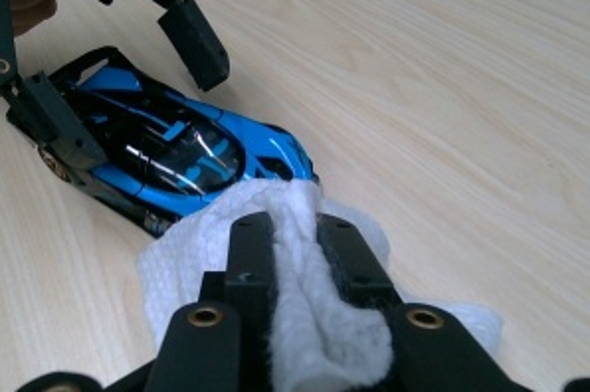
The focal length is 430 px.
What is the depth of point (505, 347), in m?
0.147
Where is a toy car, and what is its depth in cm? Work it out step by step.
Location: (181, 147)
Opposite edges: (137, 222), (196, 101)
Size in the image = sqrt((196 - 137)^2 + (222 - 101)^2) = 135 px
True size ≈ 6.2 cm
Distance from the camera = focal length * true size / size in the image = 430 * 6.2 / 135 = 19.7 cm
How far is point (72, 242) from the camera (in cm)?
19.3
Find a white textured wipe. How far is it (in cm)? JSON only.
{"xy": [329, 337], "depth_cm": 7.4}
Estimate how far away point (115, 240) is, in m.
0.191
